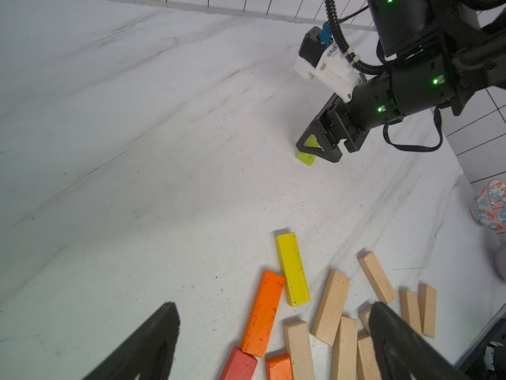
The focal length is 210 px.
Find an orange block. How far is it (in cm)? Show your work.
Position in the image: (255, 341)
Edge pixels: (251, 310), (275, 317)
Span in pixels = √((275 − 251)² + (317 − 310)²) = 25 px
True span ≈ 3.2 cm
Depth = focal length × true span / span in pixels = 210 × 3.2 / 25 = 26.9 cm
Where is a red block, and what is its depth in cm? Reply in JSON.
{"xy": [240, 366], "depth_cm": 23.9}
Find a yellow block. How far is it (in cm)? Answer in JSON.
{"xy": [291, 264], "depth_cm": 29.7}
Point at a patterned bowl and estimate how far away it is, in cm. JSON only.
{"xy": [496, 209], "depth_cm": 46.6}
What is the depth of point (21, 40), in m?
0.269
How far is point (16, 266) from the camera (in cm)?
20.9
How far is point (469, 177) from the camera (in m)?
0.608
